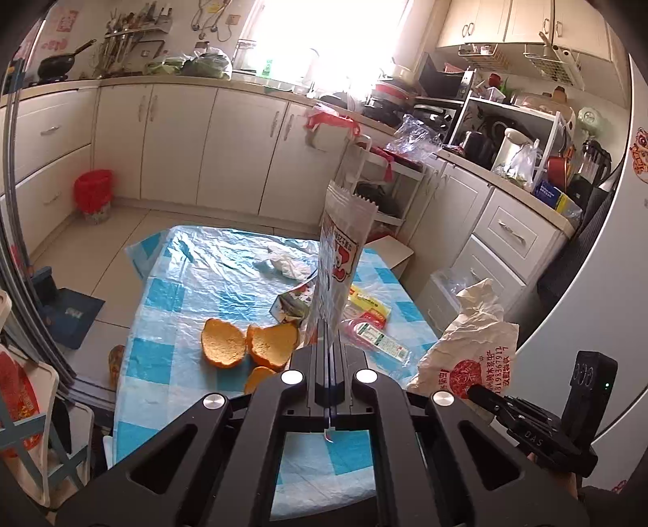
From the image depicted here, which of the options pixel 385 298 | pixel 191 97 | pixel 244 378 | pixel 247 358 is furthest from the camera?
pixel 191 97

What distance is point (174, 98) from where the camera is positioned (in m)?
0.866

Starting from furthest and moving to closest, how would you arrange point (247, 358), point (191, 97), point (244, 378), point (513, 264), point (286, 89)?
point (286, 89) → point (191, 97) → point (513, 264) → point (247, 358) → point (244, 378)

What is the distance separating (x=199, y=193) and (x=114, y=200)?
57.6 cm

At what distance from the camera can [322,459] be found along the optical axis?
202mm

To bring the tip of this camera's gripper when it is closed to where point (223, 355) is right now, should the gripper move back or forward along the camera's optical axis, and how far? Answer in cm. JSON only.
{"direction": "forward", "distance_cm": 12.8}

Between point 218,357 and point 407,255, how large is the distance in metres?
1.032

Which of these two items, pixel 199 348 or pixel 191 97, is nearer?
pixel 199 348

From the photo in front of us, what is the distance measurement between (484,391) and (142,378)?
0.358m

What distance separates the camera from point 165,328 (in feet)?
0.878

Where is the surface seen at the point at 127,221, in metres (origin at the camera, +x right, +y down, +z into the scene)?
(-1.053, -0.230, 1.037)

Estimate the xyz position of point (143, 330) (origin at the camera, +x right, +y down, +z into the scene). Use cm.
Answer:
(-22.5, 8.5, 24.9)

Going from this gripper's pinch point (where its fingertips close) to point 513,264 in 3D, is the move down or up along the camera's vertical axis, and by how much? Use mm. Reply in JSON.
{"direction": "up", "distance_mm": 33}

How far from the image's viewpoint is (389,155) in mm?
1037

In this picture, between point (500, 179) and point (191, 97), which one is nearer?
point (500, 179)

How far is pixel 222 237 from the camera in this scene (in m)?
0.469

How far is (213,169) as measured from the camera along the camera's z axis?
1155 millimetres

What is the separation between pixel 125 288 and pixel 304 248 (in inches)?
29.73

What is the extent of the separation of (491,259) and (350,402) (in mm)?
929

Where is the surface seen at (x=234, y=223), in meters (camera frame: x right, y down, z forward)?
(-0.494, -0.226, 1.339)

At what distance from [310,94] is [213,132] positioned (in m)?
0.692

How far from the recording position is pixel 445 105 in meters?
1.200

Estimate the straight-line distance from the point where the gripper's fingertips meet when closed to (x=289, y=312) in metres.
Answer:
0.196

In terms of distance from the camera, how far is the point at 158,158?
102.7cm

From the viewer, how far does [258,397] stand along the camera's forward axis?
6.8 cm

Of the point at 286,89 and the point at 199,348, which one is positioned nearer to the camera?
the point at 199,348

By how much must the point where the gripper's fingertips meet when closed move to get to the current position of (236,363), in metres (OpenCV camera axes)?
(-0.097, 0.079, 0.126)
